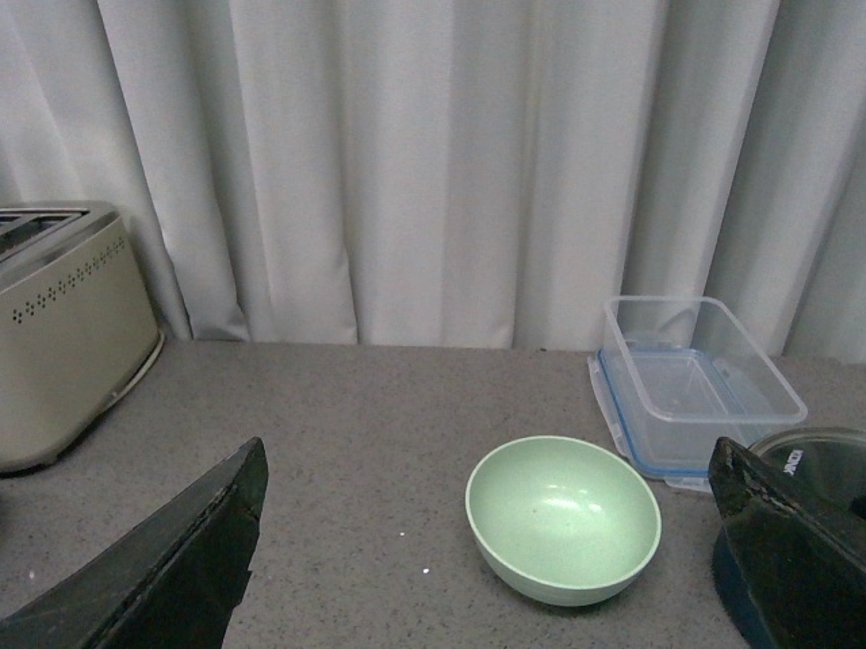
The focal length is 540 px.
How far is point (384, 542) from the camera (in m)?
0.418
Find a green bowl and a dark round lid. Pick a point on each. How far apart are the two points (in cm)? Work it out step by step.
Green bowl: at (562, 518), depth ≈ 42.9 cm
Dark round lid: at (827, 467), depth ≈ 39.4 cm
Offset in the image plane ≈ 19.5 cm
Depth offset = 42.9 - 39.4 = 3.5 cm
Straight-line distance = sqrt(offset in the image plane^2 + depth offset^2) = sqrt(19.5^2 + 3.5^2) = 19.8 cm
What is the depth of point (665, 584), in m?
0.387
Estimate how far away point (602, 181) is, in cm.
56.0
